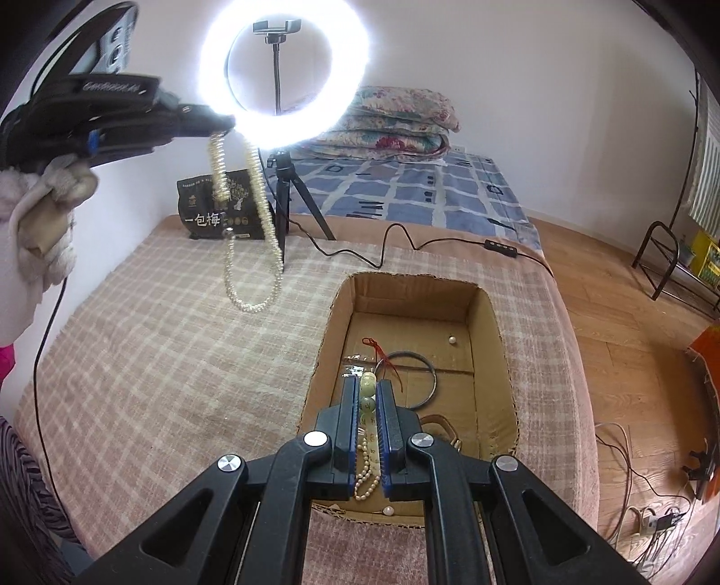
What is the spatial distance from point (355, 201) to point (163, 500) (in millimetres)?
738

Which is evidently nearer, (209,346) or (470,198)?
(209,346)

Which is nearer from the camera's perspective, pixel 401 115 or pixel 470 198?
pixel 470 198

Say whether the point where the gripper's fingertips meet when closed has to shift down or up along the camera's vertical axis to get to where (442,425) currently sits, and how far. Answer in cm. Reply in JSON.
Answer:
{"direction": "down", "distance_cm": 7.3}

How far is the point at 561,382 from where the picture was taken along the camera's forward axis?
0.270 metres

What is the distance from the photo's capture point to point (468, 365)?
0.995 ft

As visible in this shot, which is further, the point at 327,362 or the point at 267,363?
the point at 267,363

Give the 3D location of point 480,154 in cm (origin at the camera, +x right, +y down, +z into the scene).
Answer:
(66.6, -89.2, 127.3)

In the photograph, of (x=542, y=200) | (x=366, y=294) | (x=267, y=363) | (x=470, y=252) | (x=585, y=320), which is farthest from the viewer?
(x=542, y=200)

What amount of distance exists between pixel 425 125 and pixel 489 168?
15.30 inches

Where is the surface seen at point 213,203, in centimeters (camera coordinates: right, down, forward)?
(-31.7, -23.2, 49.8)

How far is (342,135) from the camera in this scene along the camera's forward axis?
3.184 ft

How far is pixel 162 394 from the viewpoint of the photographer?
277 mm

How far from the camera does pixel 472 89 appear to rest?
1018 millimetres

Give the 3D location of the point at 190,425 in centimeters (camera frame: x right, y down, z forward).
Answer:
(-19.7, 12.9, 25.2)

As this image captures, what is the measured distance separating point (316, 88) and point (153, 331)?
1.505m

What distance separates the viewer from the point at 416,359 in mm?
313

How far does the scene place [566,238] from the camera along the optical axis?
1251 mm

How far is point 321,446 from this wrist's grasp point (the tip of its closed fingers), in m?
0.060

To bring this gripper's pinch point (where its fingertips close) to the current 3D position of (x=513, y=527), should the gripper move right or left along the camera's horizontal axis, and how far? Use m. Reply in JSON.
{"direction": "right", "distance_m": 0.031}

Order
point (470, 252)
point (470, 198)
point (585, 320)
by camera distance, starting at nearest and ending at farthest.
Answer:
point (470, 252) → point (470, 198) → point (585, 320)

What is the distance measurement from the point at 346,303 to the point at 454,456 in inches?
10.92

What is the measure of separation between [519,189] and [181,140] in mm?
1672

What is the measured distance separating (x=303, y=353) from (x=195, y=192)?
18.30 inches

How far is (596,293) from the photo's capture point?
917 millimetres

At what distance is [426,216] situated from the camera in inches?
24.78

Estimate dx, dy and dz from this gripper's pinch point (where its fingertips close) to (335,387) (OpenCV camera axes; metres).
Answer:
(-0.030, 0.044, 0.160)
